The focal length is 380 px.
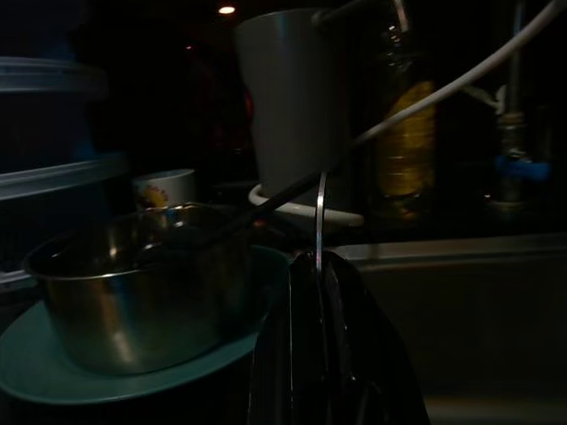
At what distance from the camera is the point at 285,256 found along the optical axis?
11.89 inches

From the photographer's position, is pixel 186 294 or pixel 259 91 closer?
pixel 186 294

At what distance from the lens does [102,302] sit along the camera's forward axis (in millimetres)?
208

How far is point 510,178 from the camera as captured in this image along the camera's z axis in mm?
415

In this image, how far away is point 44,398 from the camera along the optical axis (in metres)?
0.195

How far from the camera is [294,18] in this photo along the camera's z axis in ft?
1.212

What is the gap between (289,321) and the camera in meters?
0.077

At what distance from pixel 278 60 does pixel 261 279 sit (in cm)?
23.2

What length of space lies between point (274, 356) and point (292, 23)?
371 mm

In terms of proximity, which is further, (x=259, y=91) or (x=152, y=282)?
(x=259, y=91)

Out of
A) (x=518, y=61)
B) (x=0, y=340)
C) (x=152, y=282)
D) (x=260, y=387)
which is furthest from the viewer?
(x=518, y=61)

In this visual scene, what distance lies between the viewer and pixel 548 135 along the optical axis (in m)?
0.366

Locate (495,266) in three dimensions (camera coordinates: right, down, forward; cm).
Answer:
(21.7, 5.5, 37.8)

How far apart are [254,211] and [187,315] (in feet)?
0.248

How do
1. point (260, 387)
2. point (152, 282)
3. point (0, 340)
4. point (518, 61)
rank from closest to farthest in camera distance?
1. point (260, 387)
2. point (152, 282)
3. point (0, 340)
4. point (518, 61)

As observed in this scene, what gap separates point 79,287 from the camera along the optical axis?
206mm

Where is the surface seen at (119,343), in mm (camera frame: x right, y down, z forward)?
(-95, 75, 215)

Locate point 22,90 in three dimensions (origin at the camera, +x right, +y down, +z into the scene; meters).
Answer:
(-0.254, -0.119, 0.362)

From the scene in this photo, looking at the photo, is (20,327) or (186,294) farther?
(20,327)

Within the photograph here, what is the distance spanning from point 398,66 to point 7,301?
18.72 inches

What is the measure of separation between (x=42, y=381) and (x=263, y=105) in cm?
31.3

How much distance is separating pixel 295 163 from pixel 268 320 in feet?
1.110

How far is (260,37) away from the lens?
387mm
